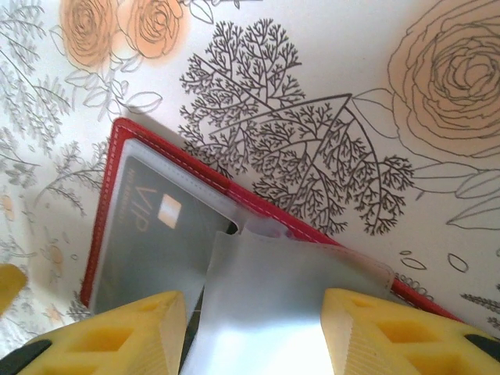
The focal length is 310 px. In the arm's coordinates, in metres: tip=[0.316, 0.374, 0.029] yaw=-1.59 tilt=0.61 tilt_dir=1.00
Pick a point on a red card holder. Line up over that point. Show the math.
Red card holder: at (126, 129)
Where the gripper would land: (266, 293)
Offset right in the image ≈ -0.062 m
Offset up in the image ≈ 0.056 m
Image right, in the arm's axes = (cos(yaw), sin(yaw)) = (cos(-1.59), sin(-1.59)) = (-0.019, -1.000)
Image up, in the arm's axes = (-sin(yaw), cos(yaw)) = (1.000, -0.019)
Move = offset right × image right + offset up × image up = -0.062 × (-0.019, -1.000) + 0.056 × (1.000, -0.019) = (0.057, 0.061) m
New position = tip + move = (0.316, 0.374) + (0.057, 0.061) = (0.373, 0.435) m
Distance to move = √(0.057² + 0.061²) = 0.083 m
Lined up before the move (within 0.02 m)? 0.083 ≥ 0.02, so no
